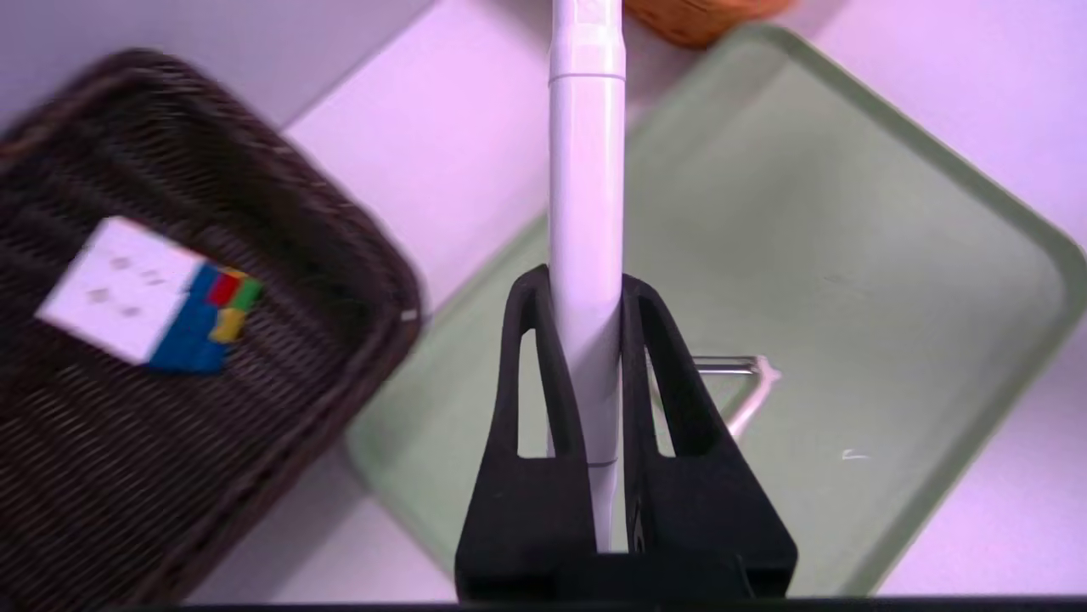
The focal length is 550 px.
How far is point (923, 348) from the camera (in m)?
0.316
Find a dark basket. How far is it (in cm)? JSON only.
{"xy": [153, 457], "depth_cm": 29.9}
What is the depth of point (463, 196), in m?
0.352
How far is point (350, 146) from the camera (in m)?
0.365
